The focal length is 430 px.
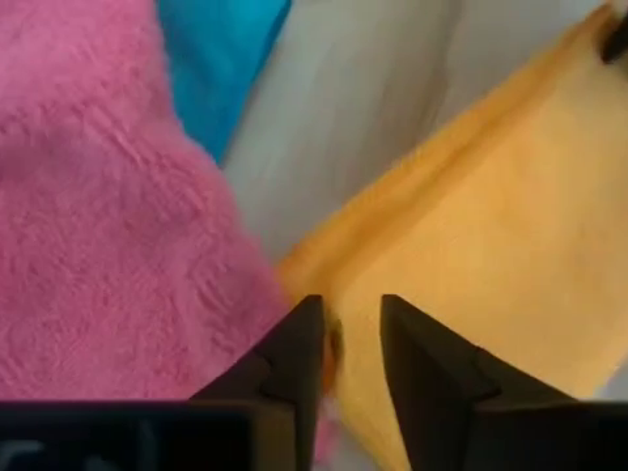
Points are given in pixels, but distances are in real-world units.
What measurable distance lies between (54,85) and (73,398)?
0.074 m

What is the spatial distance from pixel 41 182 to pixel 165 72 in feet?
0.127

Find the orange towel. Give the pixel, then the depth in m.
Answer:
(530, 249), 0.148 m

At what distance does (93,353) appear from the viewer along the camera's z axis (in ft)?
0.353

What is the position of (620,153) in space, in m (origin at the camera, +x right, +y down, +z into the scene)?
(0.120, -0.032, 0.163)

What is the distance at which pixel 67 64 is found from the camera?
90mm

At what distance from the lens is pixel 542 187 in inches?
6.05

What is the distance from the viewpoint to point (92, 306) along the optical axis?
0.107 meters

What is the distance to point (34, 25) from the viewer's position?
0.093 m

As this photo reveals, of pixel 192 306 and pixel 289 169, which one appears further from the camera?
pixel 289 169

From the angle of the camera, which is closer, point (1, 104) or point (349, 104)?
point (1, 104)

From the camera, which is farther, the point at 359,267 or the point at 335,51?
the point at 335,51

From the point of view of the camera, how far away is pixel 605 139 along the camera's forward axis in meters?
0.163

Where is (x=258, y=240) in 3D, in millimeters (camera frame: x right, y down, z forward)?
(-19, 2, 145)

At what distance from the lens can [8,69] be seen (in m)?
0.090

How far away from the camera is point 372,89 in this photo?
6.38 inches

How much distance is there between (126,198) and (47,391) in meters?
0.052

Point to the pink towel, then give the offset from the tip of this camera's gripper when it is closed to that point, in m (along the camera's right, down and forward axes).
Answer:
(47, 249), offset (-0.076, -0.016, -0.006)

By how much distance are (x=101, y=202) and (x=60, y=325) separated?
3.4cm
